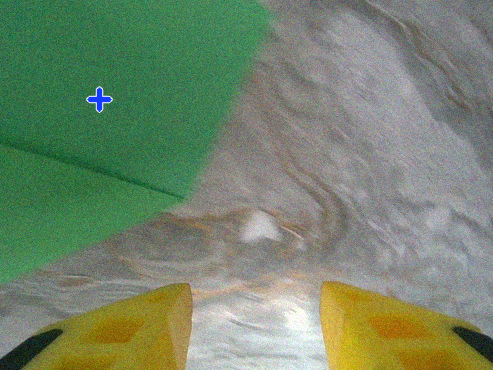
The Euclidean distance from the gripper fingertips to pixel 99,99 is 4.3 inches.
